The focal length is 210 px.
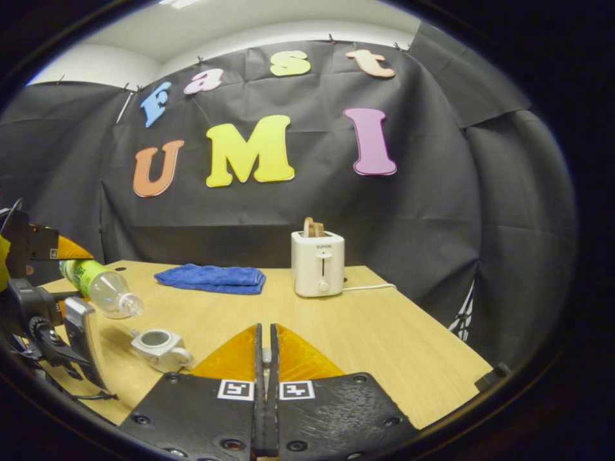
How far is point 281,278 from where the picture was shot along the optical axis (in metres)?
0.644

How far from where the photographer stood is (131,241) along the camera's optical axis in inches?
28.77

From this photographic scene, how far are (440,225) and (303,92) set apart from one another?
2.623 feet

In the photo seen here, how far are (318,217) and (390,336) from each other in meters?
0.496

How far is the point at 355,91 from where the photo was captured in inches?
25.07

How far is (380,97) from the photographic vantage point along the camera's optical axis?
612 mm

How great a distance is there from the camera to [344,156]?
65.7cm

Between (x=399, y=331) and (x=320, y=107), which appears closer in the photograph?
(x=399, y=331)

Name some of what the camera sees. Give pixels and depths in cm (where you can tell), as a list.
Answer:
- table (383,333): 30.4 cm
- bottle (104,289)
- folded blue cloth (210,279): 54.0 cm
- white toaster (318,264): 47.6 cm
- white teapot (159,342)

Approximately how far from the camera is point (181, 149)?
28.39 inches

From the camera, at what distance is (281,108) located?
2.246 feet

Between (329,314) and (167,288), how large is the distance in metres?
0.469

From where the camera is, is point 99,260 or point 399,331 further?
point 99,260

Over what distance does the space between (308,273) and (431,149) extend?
2.258ft

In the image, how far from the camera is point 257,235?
0.714 meters

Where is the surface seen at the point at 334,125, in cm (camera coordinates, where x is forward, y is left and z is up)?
(66.0, -11.9, 43.7)

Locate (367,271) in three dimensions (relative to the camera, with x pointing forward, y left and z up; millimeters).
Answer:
(684, -215, -161)

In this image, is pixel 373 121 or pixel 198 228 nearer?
pixel 373 121
